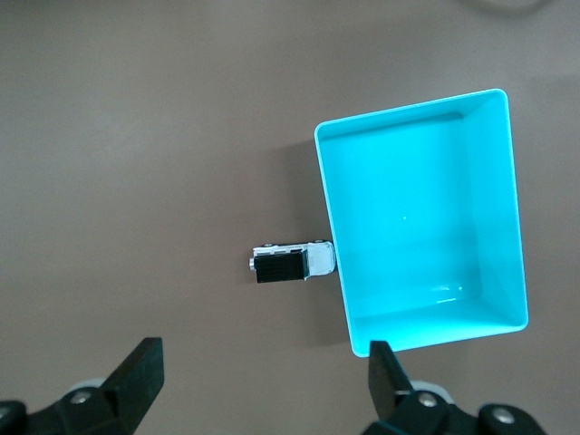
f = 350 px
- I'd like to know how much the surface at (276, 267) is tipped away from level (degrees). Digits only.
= 1
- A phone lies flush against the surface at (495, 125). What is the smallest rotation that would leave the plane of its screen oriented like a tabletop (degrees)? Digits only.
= 86
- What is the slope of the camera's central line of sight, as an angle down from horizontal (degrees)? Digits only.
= 82
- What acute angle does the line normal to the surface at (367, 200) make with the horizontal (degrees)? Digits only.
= 89
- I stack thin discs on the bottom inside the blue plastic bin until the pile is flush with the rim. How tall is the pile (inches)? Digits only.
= 3.7
